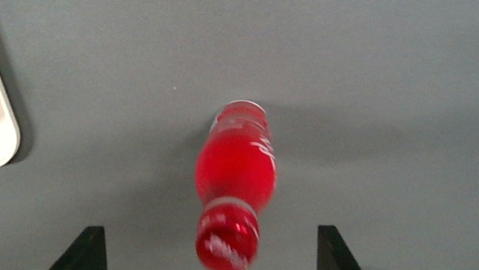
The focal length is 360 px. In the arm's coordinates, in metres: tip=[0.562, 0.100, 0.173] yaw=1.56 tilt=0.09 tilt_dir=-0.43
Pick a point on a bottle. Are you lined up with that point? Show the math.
Bottle: pixel (235, 175)
Spot straight below the gripper: (207, 232)
Gap right in the picture ~ 0.012 m
Gap up in the picture ~ 0.010 m
Picture right, in the arm's axes = (cos(yaw), sin(yaw)) = (cos(1.56), sin(1.56)) = (0.011, 1.000)
Picture up, in the arm's axes = (-sin(yaw), cos(yaw)) = (-1.000, 0.011)
Move = gap right * picture right + gap up * picture up = 0.012 * (0.011, 1.000) + 0.010 * (-1.000, 0.011) = (-0.010, 0.012) m
Goal = tip + move = (0.562, 0.100) + (-0.010, 0.012) = (0.552, 0.112) m
Length of the move = sqrt((-0.010)**2 + 0.012**2) = 0.016 m
Lined up (within 0.02 m)? 0.016 < 0.02, so yes
